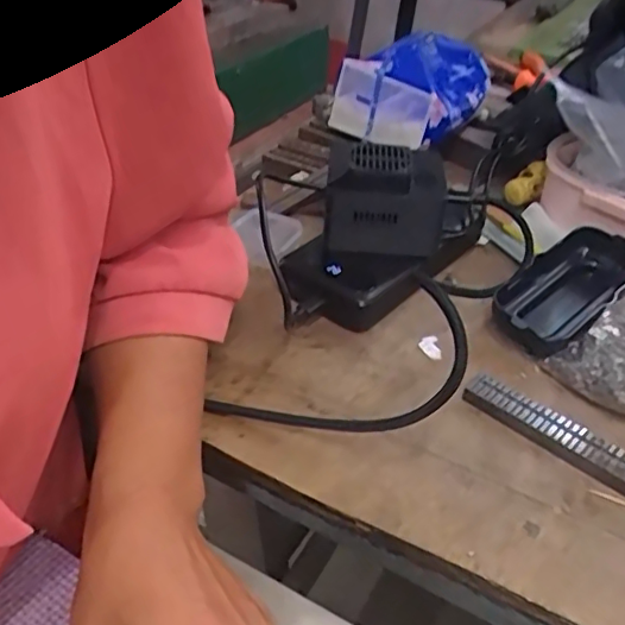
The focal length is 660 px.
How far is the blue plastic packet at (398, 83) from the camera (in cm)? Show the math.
Endpoints: (334, 91), (488, 91)
True size ≈ 13.1 cm
Size in the image = 488 − 334 = 154 px
Depth = focal length × true size / size in the image = 660 × 13.1 / 154 = 56.1 cm
